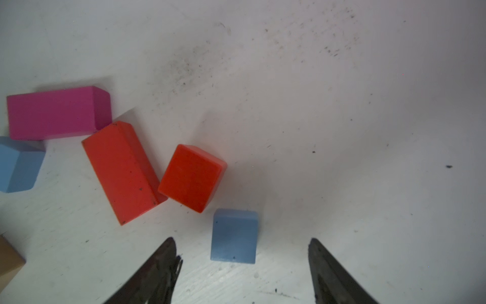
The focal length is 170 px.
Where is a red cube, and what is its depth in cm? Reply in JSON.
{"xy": [191, 177], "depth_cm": 10.5}
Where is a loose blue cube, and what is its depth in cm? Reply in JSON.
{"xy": [235, 235], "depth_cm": 11.4}
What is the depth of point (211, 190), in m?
0.105
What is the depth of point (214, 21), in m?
0.130
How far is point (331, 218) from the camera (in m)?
0.128
